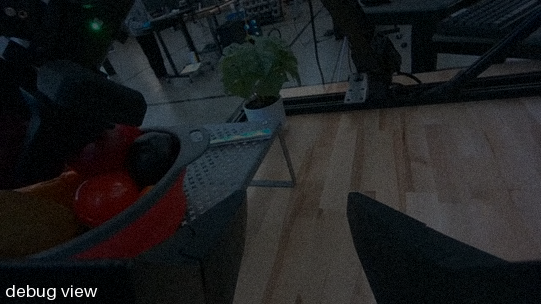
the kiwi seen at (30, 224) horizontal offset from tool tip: left: 18.6 centimetres
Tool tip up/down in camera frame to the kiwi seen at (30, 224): down
